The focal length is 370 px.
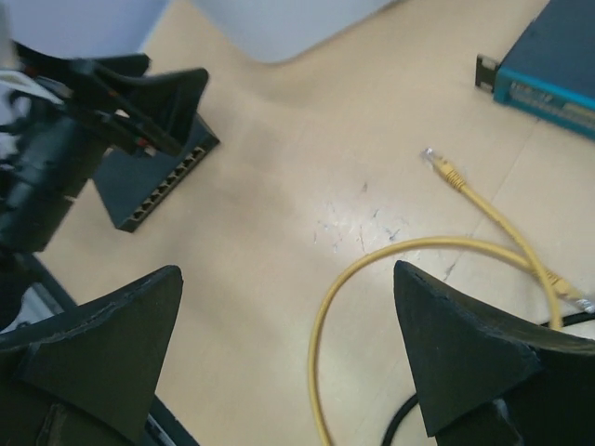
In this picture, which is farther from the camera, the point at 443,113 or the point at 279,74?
the point at 279,74

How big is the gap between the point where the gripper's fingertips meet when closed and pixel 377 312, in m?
0.177

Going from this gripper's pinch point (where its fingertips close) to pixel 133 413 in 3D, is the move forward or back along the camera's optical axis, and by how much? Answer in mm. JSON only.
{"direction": "back", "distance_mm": 44}

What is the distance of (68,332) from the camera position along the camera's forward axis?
0.268 feet

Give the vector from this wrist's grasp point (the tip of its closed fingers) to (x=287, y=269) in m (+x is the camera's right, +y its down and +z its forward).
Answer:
(-0.006, 0.022, 0.195)

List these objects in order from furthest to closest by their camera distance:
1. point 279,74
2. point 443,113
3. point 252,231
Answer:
point 279,74 → point 252,231 → point 443,113

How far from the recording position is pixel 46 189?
0.862 ft

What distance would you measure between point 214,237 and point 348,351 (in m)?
0.178

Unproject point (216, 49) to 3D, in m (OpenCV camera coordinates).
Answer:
(-0.102, -0.215, 0.446)

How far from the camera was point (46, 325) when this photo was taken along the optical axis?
0.285 ft

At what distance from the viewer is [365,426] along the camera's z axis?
287 mm

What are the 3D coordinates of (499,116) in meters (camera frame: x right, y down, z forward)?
(0.165, -0.090, 0.300)

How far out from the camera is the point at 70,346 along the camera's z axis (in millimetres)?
77

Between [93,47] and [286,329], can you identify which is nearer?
[286,329]

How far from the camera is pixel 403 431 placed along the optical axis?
0.905ft

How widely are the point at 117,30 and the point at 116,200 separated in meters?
0.291

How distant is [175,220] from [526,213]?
0.340m

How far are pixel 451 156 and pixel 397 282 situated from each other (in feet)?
0.669

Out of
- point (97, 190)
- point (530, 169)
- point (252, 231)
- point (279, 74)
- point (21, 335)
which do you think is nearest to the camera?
point (21, 335)

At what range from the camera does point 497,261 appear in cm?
27.7

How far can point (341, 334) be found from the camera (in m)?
0.311

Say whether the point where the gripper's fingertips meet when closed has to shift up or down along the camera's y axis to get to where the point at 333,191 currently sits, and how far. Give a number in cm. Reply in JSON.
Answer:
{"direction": "up", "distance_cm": 5.1}

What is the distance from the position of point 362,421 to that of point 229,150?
0.963 feet

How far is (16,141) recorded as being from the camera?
25.8cm

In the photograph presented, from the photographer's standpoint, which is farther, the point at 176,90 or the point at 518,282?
the point at 176,90

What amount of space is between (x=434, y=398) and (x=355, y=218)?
23.1cm

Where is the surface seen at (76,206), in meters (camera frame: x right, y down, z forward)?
(-0.296, -0.025, 0.485)
